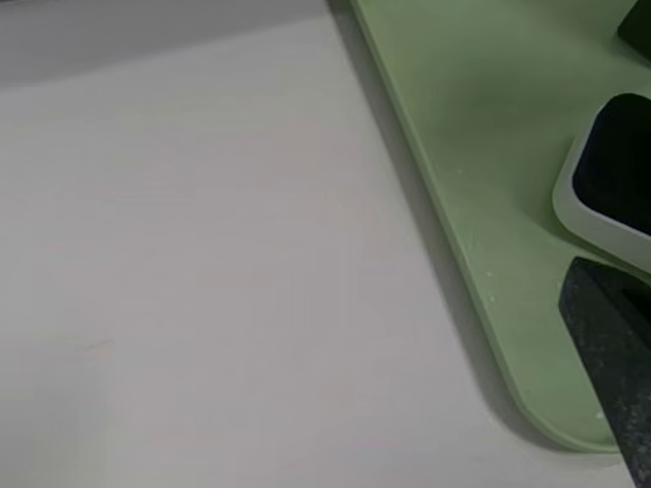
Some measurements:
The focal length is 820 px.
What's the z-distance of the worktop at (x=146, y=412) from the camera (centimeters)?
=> 30.3 centimeters.
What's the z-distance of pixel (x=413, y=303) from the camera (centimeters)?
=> 33.9 centimeters.
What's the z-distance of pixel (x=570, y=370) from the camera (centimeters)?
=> 33.4 centimeters.
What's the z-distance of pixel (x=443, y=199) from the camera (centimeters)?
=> 34.8 centimeters.
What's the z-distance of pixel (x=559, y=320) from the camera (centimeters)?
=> 34.2 centimeters.
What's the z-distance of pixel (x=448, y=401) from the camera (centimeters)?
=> 32.3 centimeters.
